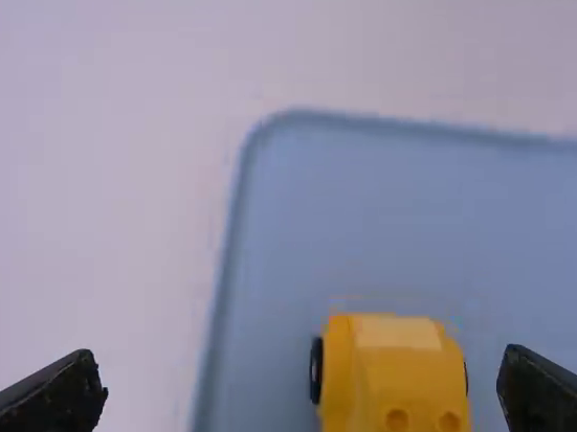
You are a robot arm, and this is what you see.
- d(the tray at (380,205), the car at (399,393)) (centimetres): 11.4
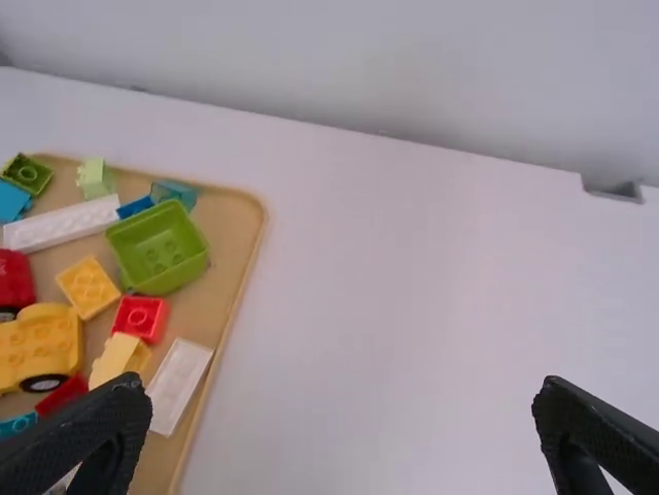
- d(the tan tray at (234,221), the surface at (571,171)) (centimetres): 40.5
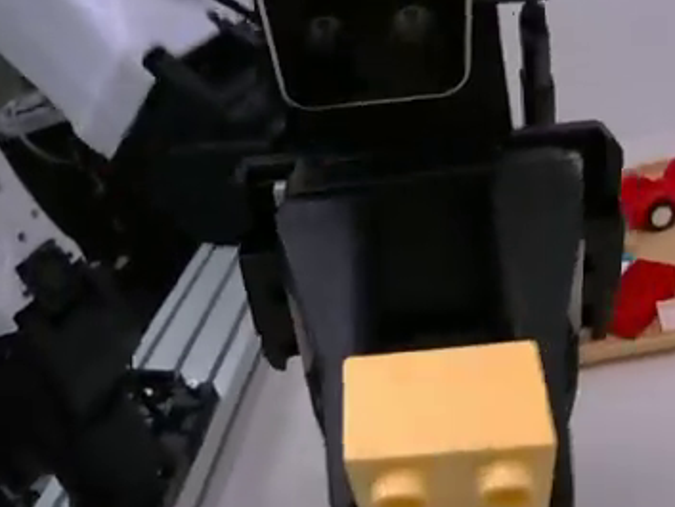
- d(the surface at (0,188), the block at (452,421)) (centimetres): 34.4
